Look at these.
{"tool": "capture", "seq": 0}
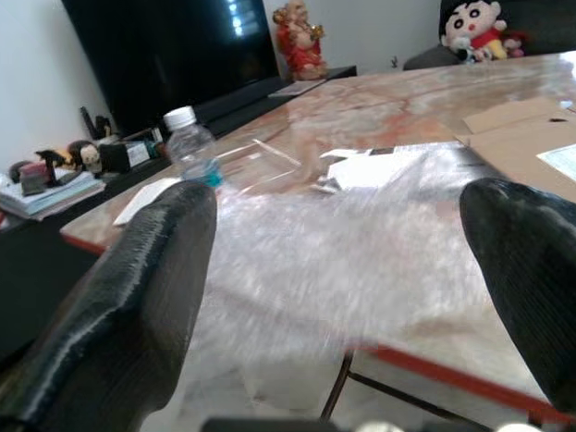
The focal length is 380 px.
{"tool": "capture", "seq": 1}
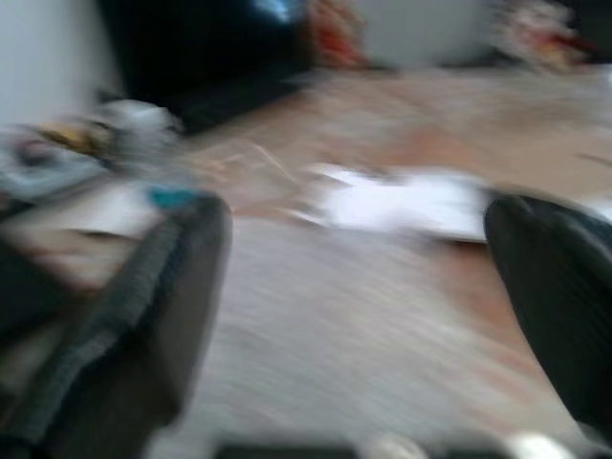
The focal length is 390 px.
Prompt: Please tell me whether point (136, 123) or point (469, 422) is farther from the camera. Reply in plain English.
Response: That would be point (136, 123).

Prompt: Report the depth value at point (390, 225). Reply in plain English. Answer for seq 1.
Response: That's 32.4 centimetres.

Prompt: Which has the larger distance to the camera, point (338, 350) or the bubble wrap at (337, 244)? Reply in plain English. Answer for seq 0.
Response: The bubble wrap at (337, 244) is further.

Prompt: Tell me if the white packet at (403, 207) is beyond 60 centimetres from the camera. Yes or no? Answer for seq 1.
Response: no

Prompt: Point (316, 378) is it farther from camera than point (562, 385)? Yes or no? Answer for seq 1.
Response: yes

